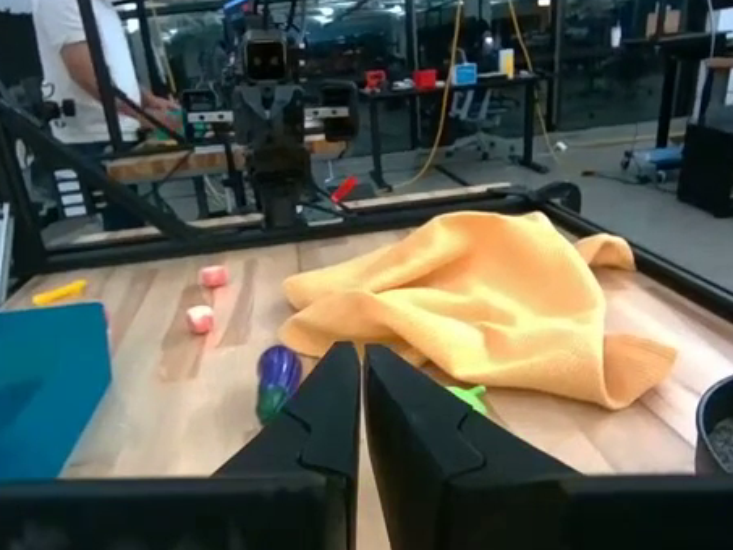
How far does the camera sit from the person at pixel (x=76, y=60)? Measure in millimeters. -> Approximately 1715 mm.
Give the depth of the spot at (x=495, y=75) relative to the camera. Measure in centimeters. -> Approximately 403.2 cm.
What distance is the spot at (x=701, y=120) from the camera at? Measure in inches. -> Approximately 129.9 in.
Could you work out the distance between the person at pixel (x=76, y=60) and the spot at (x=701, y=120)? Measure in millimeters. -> Approximately 3378 mm.
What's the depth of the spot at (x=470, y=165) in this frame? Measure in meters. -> Approximately 4.566 m.
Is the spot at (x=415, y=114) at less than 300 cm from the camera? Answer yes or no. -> No.
